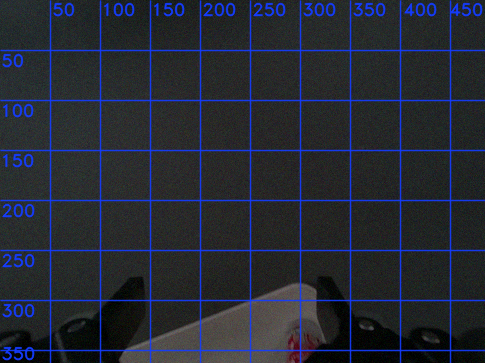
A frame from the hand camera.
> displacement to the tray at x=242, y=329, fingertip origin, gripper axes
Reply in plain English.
About 0.1 inches to the right, 8.1 inches down and 10.3 inches forward.
